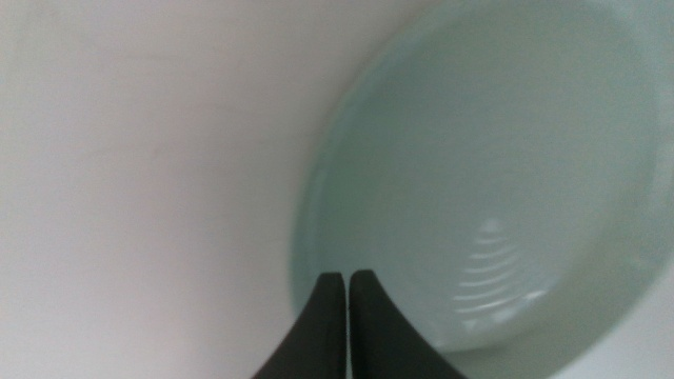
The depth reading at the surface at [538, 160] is 7.7 in.
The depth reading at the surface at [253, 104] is 6.1 in.
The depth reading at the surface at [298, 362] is 3.1 in.
